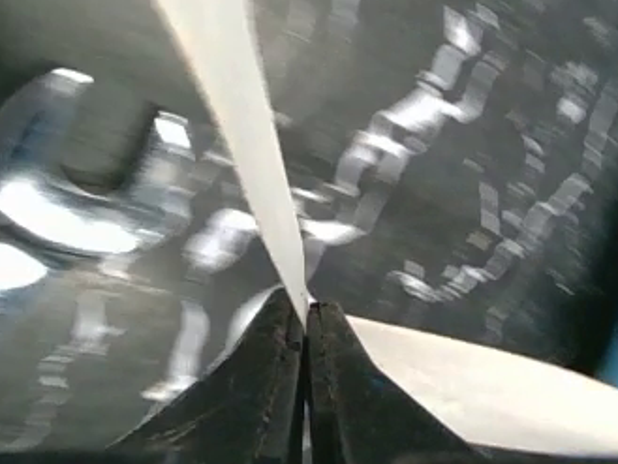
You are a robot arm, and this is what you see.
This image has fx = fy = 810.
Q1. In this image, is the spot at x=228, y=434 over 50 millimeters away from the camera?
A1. Yes

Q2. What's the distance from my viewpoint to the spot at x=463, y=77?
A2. 252 millimeters

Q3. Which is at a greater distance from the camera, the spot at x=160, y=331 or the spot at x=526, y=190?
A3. The spot at x=526, y=190

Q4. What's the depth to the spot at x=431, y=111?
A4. 250 millimeters

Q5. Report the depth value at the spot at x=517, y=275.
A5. 294 millimeters

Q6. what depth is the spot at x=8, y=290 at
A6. 209 millimeters

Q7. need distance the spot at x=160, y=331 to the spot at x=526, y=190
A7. 134 millimeters

